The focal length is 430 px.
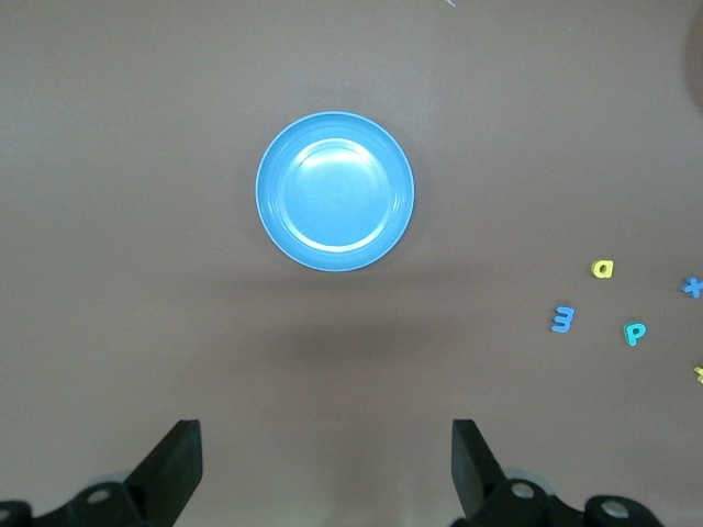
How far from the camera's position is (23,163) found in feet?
1.77

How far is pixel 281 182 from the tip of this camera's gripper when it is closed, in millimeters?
421

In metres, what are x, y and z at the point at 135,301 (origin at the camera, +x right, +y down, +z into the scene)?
(-0.299, 0.045, 0.578)

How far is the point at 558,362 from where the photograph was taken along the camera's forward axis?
0.60m

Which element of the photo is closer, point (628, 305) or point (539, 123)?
point (539, 123)

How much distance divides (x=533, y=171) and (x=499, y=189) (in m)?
0.05

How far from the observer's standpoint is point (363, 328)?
1.935 feet

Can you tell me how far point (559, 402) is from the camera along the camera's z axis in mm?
616

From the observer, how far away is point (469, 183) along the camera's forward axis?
553mm

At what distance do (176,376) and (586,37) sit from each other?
696 millimetres

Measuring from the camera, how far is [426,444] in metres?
0.63

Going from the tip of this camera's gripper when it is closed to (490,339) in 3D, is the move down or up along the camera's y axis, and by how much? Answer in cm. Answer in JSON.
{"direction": "down", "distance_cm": 3.8}

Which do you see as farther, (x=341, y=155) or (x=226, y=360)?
(x=226, y=360)

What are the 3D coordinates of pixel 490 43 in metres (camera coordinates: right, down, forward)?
(0.166, -0.276, 0.518)

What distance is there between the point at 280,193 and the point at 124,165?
205 millimetres

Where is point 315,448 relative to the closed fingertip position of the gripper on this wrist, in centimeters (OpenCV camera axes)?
(-4.7, 20.3, 46.0)

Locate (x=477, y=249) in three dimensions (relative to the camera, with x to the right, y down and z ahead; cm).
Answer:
(16.4, -2.5, 57.0)

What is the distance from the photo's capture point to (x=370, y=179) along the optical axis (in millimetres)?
544

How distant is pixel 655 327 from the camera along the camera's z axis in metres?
0.59

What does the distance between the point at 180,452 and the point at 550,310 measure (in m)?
0.56

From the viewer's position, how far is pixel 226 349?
59.3cm

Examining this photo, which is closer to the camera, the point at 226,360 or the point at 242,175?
the point at 242,175

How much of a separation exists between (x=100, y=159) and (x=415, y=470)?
2.018 ft

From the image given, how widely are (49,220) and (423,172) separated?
494 millimetres

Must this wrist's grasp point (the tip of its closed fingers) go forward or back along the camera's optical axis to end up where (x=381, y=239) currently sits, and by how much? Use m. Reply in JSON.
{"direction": "forward", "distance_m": 0.389}
